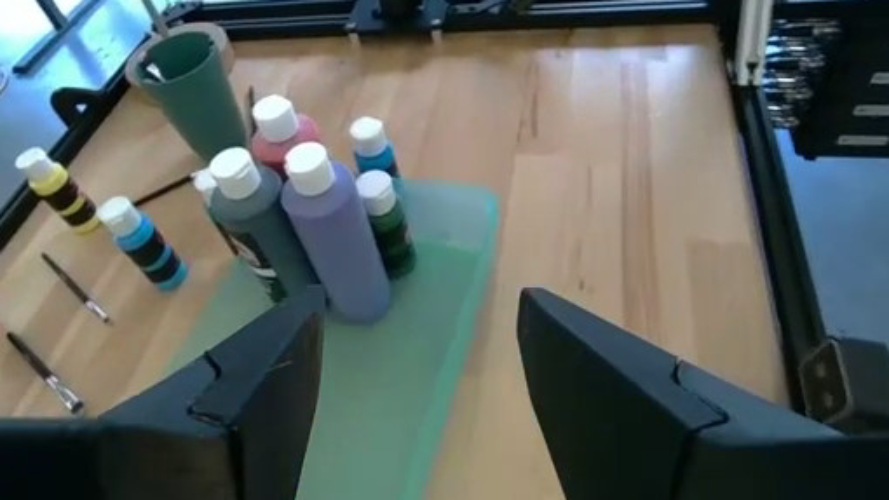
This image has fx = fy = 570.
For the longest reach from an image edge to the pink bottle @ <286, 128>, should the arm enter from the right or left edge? right
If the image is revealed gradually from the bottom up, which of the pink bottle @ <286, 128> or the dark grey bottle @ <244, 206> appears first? the dark grey bottle
